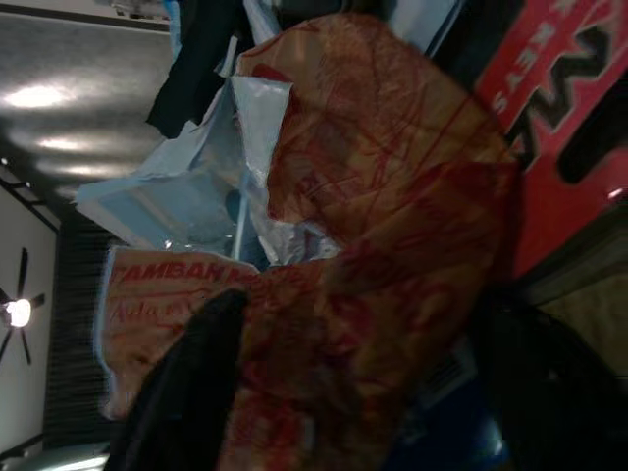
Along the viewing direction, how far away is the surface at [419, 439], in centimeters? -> Around 10.7 centimeters.
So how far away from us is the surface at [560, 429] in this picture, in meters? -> Around 0.068 meters.
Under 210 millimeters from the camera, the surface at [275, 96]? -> Yes.
